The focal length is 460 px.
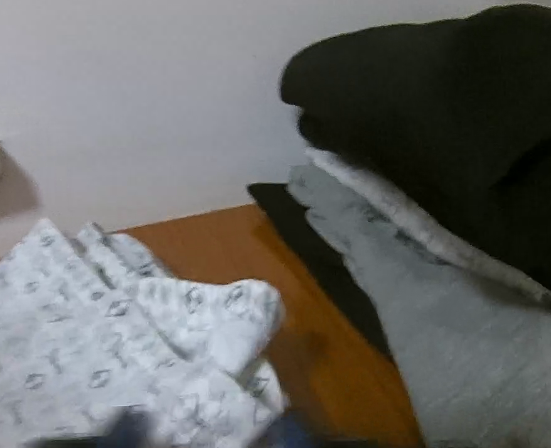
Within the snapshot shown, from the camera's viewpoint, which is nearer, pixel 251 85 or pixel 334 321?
pixel 334 321

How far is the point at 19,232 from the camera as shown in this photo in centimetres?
36.9

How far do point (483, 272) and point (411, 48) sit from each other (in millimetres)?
123

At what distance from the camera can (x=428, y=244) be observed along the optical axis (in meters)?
0.250

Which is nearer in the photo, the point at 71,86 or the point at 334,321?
the point at 334,321

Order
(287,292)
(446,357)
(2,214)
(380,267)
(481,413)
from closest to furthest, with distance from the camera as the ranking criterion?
(481,413), (446,357), (380,267), (287,292), (2,214)

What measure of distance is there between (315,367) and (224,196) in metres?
0.212

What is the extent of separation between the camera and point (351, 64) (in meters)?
0.284

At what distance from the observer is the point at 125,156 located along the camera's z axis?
0.379 m

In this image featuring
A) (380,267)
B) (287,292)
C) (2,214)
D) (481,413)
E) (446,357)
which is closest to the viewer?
(481,413)

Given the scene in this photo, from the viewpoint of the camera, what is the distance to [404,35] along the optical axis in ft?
0.853

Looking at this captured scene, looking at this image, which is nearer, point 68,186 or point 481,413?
point 481,413

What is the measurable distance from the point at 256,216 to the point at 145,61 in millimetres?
159

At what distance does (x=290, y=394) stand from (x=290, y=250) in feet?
0.448

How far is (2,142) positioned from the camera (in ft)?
1.113

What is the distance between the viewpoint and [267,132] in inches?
16.12

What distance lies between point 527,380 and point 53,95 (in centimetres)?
36.7

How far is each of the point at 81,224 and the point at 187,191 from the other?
9.6 cm

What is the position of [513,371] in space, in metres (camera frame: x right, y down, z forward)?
(0.099, 0.055, 0.171)

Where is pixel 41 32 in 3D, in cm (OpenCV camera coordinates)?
(-17.4, -15.8, 32.0)

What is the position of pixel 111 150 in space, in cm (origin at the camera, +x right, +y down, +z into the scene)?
(-13.3, -6.4, 37.4)

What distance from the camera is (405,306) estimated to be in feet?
0.753

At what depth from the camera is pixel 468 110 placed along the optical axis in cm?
18.7
